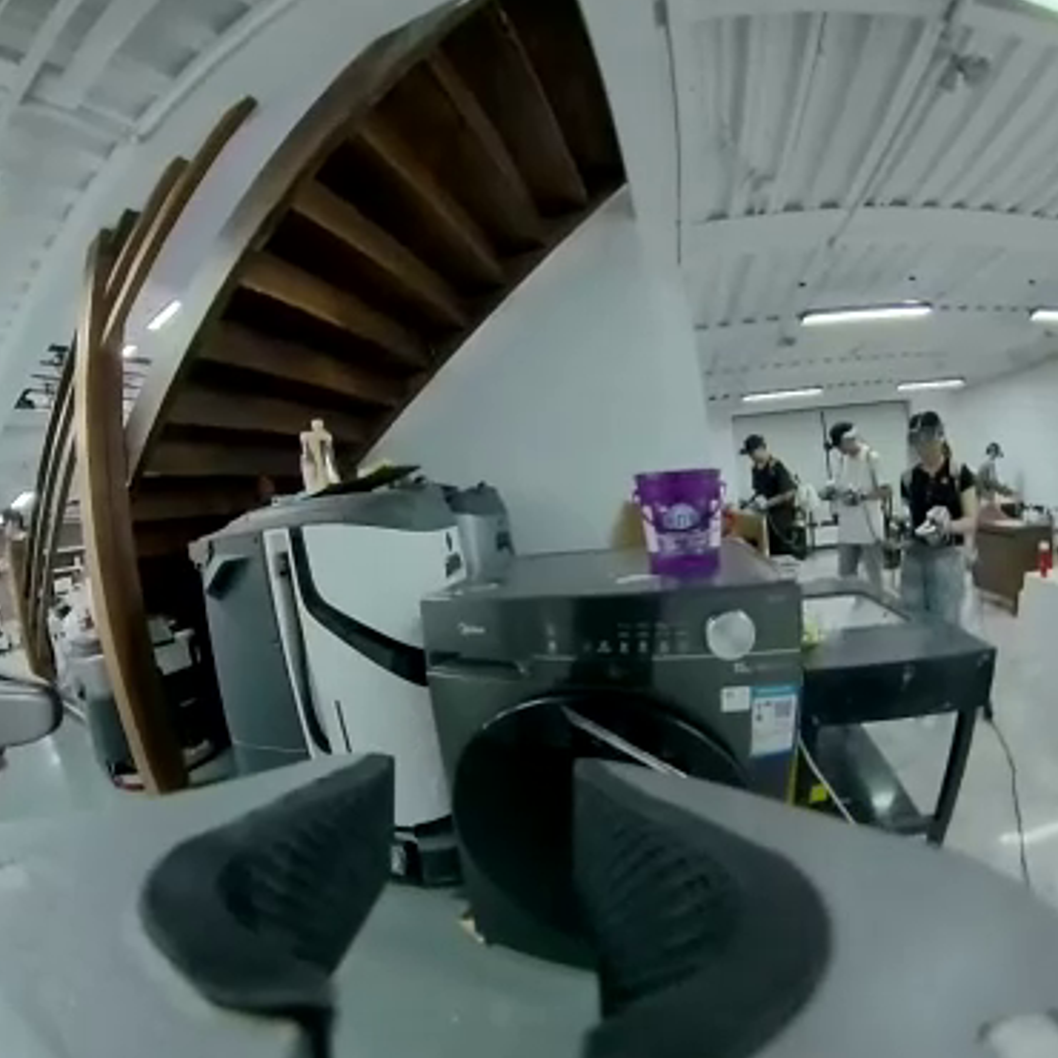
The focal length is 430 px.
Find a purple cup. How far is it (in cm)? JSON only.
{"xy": [681, 516], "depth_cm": 70.3}
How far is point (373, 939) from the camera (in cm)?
82.7
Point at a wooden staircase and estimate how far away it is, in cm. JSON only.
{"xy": [338, 247], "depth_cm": 121.9}
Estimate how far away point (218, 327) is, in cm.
122.0
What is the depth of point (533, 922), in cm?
71.5
